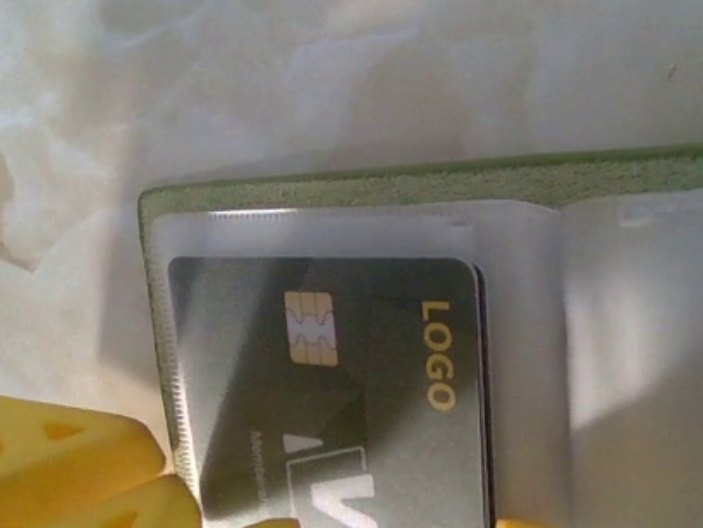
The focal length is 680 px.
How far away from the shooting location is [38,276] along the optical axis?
14.3 centimetres

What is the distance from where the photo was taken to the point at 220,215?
110 millimetres

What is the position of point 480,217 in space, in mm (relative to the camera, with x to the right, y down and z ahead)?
(16, -6, 86)

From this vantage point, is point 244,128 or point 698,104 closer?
point 698,104

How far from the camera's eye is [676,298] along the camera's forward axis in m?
0.077

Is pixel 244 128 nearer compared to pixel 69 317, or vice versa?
pixel 244 128

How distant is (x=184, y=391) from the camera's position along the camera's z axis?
119 mm

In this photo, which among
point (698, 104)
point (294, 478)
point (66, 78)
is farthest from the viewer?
point (66, 78)

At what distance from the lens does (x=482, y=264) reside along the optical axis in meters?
0.085

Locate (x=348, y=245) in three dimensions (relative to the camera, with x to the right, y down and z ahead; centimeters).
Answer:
(0.0, -0.3, 9.4)

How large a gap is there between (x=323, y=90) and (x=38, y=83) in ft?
0.208

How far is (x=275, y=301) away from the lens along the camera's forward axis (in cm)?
10.3

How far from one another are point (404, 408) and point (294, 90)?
0.168 feet

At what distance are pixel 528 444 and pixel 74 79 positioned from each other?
0.336ft

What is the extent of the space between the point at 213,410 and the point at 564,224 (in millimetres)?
66

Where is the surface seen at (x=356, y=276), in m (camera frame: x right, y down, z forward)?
(0.001, 0.002, 0.095)

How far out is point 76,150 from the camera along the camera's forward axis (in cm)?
13.2

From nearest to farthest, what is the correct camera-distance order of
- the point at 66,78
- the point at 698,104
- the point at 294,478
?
1. the point at 698,104
2. the point at 294,478
3. the point at 66,78

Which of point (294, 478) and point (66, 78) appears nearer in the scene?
point (294, 478)

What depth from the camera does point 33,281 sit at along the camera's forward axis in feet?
0.473

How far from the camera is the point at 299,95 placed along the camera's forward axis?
0.106 m
